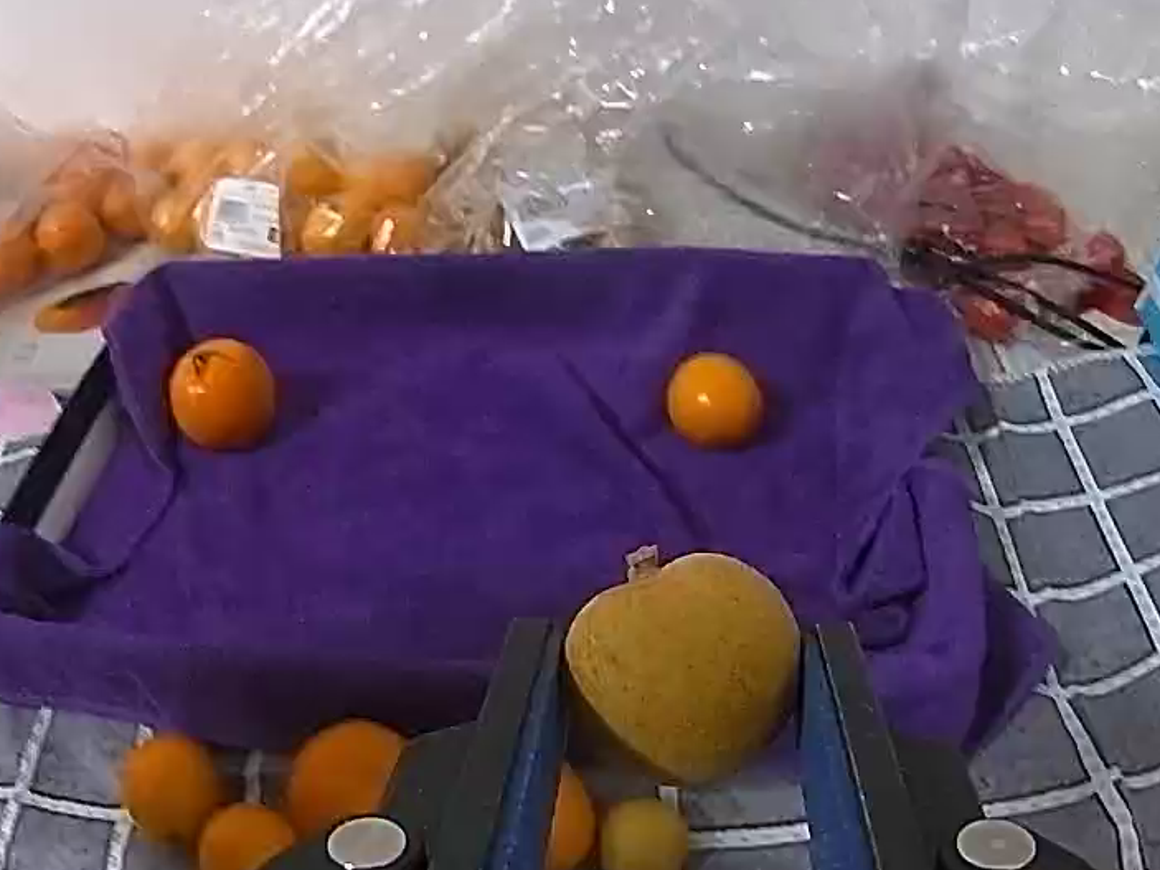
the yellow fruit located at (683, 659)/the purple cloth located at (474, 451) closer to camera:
yellow fruit
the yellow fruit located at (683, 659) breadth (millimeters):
25
